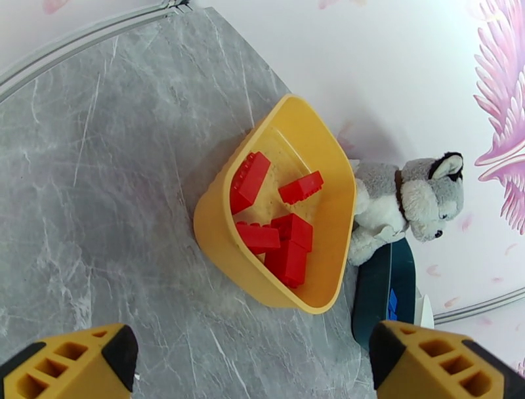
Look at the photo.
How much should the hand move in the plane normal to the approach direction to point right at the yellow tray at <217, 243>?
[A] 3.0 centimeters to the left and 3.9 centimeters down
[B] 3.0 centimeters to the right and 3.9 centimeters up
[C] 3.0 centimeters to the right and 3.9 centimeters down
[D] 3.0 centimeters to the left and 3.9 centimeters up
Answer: [A]
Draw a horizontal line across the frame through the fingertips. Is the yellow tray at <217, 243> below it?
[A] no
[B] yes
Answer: [A]
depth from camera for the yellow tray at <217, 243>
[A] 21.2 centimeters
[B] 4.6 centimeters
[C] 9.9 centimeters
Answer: [A]
